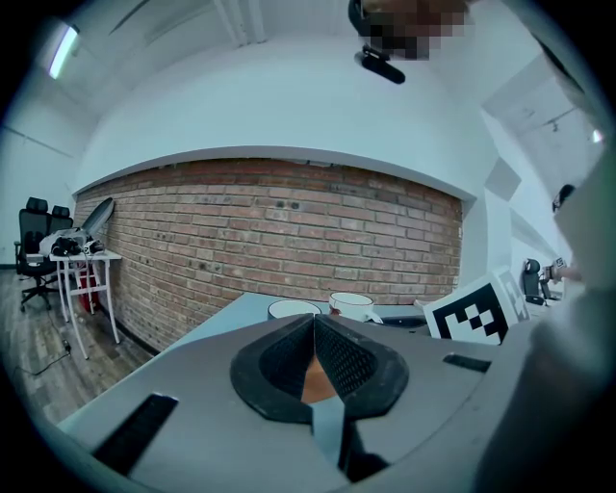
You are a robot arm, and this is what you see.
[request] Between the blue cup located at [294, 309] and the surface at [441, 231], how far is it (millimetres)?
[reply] 934 mm.
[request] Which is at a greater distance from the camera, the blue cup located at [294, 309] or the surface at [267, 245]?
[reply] The surface at [267, 245].
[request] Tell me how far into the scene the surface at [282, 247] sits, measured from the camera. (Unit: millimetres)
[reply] 662 mm.
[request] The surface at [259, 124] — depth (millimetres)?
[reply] 539 mm.
